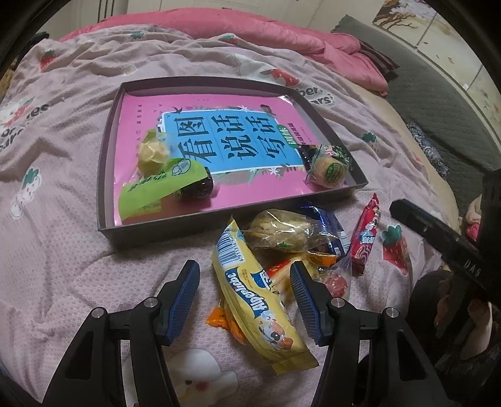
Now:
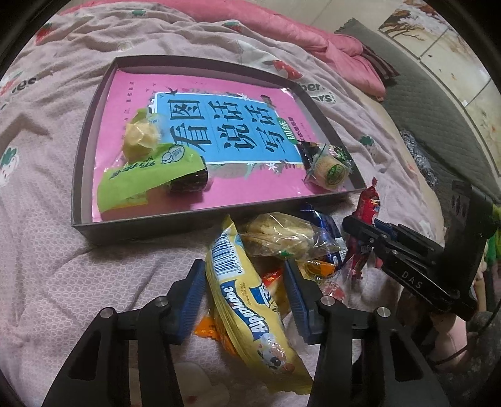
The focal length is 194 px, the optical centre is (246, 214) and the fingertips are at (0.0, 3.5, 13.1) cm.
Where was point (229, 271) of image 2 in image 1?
[232, 261]
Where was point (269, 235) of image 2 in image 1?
[268, 229]
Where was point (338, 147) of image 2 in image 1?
[338, 147]
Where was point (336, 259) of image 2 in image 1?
[338, 250]
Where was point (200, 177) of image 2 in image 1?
[206, 185]
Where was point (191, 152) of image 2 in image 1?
[196, 164]
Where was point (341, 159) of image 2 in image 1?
[339, 157]
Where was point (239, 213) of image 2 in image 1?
[243, 213]
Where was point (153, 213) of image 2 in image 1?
[166, 216]
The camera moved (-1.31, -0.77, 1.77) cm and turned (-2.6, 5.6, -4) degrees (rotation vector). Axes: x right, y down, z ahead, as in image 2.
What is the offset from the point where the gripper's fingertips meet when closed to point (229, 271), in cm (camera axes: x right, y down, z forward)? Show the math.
Same point in image 1: (232, 261)
Lens distortion: small
Without the rotation = (232, 261) rotated by (2.6, -5.6, 4) degrees = (210, 251)
Parallax in y = 251 - 271 = -20 px
Pixels from centre = 251 - 214 = 37 px
Depth = (focal length * move down - pixels from centre * move ahead) / parallax = (194 * (-0.77) - 37 * 1.77) / (-20) = (-149.38 - 65.49) / (-20) = -214.87 / (-20) = 10.7 cm
Right of the camera: about -1.0 cm
Down from the camera: about 3.3 cm
From the fingertips = (right, down, depth) - fingertips = (-1.0, 3.3, 10.7) - (0.0, 3.5, 13.1) = (-1.0, -0.2, -2.4) cm
If I closed now, would that point be between the fingertips? yes
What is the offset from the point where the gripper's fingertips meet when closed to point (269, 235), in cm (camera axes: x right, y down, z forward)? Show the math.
Same point in image 1: (268, 229)
Lens distortion: small
Without the rotation = (268, 229) rotated by (2.6, -5.6, 4) degrees = (248, 221)
Parallax in x = 248 - 269 = -21 px
Pixels from centre = 248 - 246 = 2 px
Depth = (focal length * move right - pixels from centre * move ahead) / parallax = (194 * (-1.31) - 2 * 1.77) / (-21) = (-254.14 - 3.54) / (-21) = -257.68 / (-21) = 12.3 cm
Right of the camera = (x - centre x) * depth / focal length = (269 - 246) * 12.3 / 194 = 1.5 cm
Down from the camera = (y - centre y) * depth / focal length = (235 - 214) * 12.3 / 194 = 1.3 cm
From the fingertips = (right, down, depth) - fingertips = (1.5, 1.3, 12.3) - (0.0, 3.5, 13.1) = (1.5, -2.2, -0.8) cm
If I closed now, would that point be between the fingertips? no
